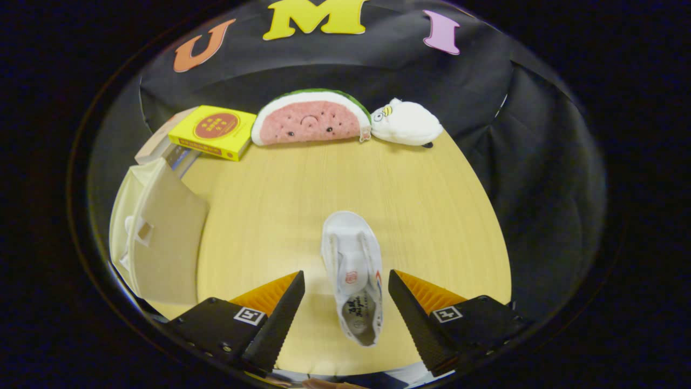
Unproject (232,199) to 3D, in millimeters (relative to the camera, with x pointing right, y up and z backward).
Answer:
(-254, -4, -314)

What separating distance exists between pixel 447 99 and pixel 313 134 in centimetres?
63.9

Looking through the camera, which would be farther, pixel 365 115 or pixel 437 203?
pixel 365 115

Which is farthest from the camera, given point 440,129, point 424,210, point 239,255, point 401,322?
point 440,129

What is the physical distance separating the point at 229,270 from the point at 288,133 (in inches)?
14.23

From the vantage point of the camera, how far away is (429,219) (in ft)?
1.067

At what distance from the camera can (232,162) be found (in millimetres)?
368

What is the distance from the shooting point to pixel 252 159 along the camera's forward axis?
0.383 meters

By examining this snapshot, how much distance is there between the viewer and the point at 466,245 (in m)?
0.292

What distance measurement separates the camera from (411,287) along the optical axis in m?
0.107

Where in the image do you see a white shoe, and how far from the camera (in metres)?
[353, 275], 0.181 metres

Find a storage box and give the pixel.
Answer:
(162, 238)

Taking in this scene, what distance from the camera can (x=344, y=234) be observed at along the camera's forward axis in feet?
0.715

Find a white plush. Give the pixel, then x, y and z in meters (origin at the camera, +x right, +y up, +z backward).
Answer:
(405,123), at (0.135, 0.209, -0.378)

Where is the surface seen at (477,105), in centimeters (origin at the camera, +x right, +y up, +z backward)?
(60.4, 50.1, -53.6)

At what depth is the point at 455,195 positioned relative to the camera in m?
0.366

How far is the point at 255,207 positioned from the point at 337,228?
0.195 metres

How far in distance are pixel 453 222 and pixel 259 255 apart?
38.8 cm

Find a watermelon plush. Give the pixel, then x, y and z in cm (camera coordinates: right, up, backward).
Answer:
(311, 119), at (-9.0, 20.5, -35.4)

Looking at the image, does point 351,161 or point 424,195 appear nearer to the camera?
point 424,195

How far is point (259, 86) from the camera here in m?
0.466

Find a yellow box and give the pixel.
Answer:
(212, 131)
